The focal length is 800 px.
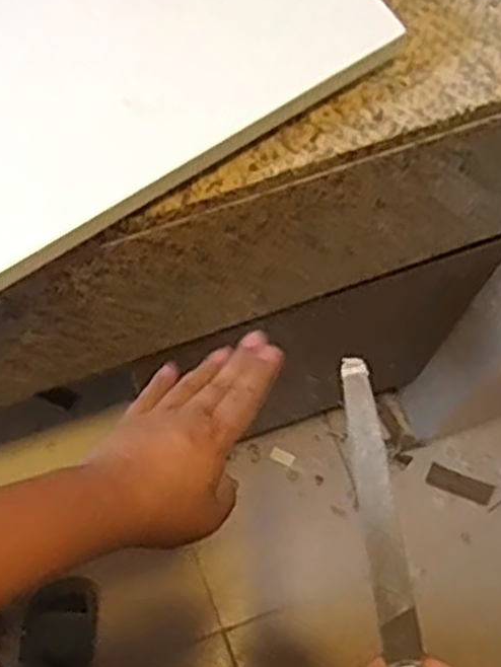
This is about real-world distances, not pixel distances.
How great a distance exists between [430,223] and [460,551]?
0.82 meters

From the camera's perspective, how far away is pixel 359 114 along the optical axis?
0.60 meters

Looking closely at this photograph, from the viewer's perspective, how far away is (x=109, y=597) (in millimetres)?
1294

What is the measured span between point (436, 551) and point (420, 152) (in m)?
0.95

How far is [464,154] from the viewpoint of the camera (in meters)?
0.66

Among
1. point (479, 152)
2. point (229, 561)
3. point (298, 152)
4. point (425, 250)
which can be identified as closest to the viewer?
point (298, 152)

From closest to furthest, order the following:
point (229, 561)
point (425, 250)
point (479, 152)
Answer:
point (479, 152)
point (425, 250)
point (229, 561)

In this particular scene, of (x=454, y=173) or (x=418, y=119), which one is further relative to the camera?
(x=454, y=173)

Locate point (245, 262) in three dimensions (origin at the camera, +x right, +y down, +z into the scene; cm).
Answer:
(-0.5, -5.6, 69.1)

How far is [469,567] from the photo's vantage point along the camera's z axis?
54.59 inches

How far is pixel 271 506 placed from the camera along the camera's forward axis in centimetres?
140.1

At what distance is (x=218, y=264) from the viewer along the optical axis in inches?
26.48

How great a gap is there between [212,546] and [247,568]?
73 mm

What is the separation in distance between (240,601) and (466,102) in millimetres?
977

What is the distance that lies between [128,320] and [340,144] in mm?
235

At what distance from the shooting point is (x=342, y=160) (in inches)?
23.55

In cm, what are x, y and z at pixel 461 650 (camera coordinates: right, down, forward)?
(37.0, 55.6, 135.3)

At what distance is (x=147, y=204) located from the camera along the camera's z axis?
1.794 ft

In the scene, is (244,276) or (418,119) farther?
(244,276)

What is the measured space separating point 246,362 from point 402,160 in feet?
0.67

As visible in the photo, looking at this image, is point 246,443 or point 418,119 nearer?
point 418,119

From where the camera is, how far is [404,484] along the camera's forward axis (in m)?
1.41

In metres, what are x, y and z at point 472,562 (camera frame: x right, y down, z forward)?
(0.390, 0.407, 1.389)
